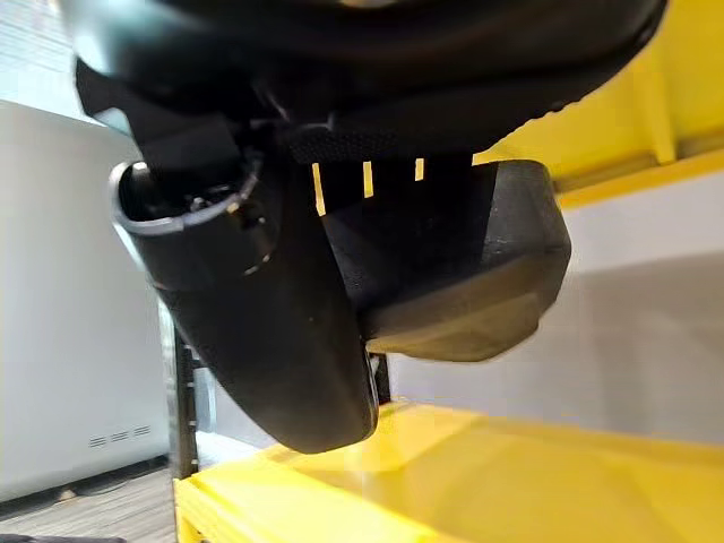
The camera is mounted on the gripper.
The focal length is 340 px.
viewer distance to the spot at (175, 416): 0.567 m
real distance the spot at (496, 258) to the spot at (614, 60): 0.041 m
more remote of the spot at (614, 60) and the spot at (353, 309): the spot at (353, 309)
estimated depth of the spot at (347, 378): 0.081 m
